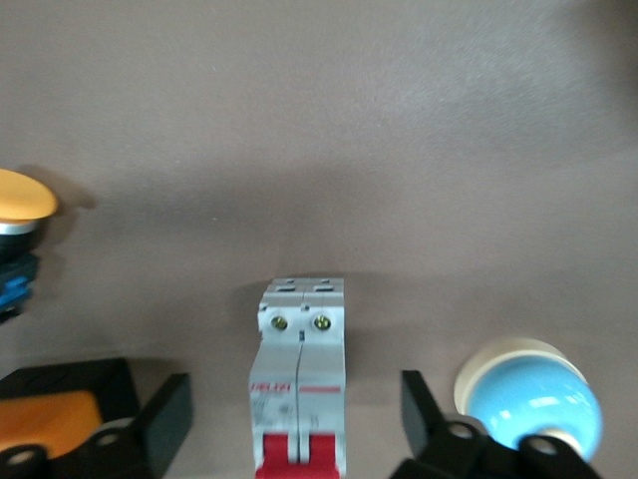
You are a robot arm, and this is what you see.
Question: From the tips of the fingers, how far is it to the breaker at column 299, row 385? Use a full sentence.
Answer: The distance from the fingertips to the breaker at column 299, row 385 is 24 mm.

